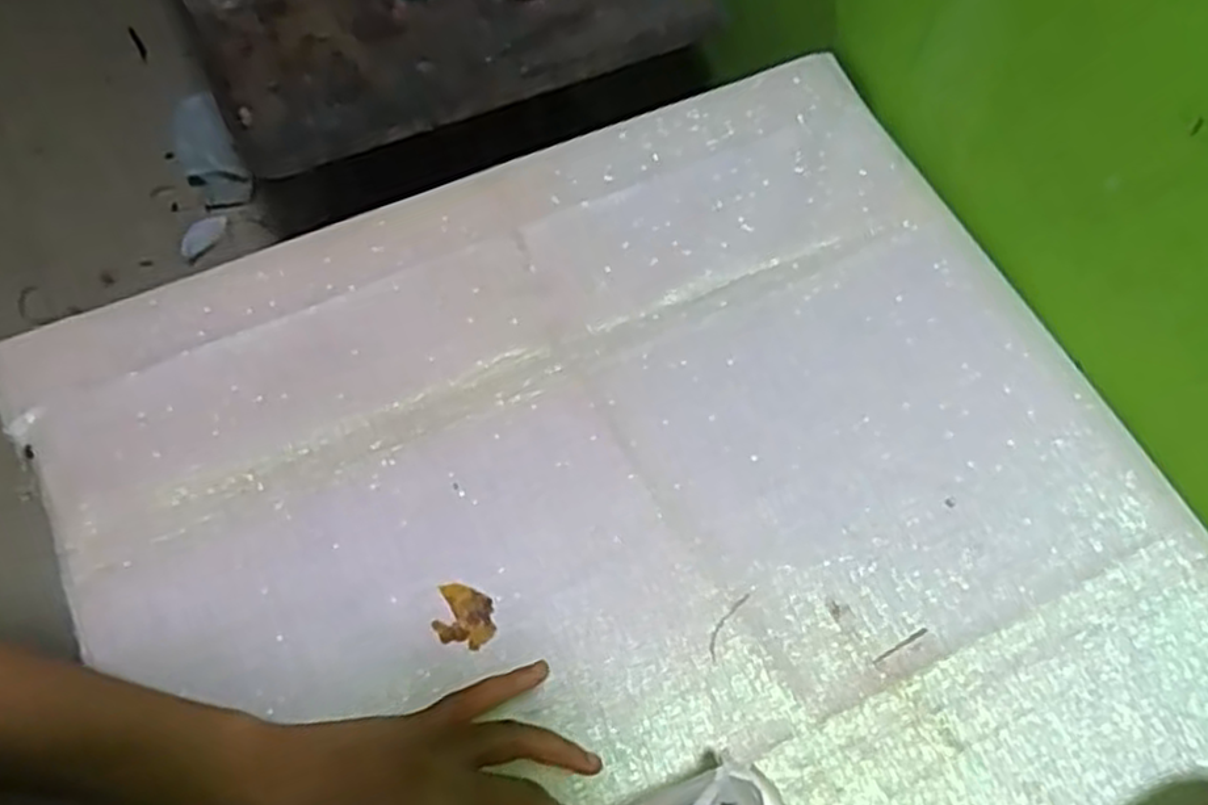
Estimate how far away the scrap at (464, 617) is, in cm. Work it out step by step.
Edge pixels: (466, 584), (466, 648)
Physical size ≈ 3.6 cm
Size in the image = 648 - 584 = 64 px
Focal length ≈ 930 px
Distance = focal length · physical size / size in the image = 930 · 3.6 / 64 = 52.3 cm
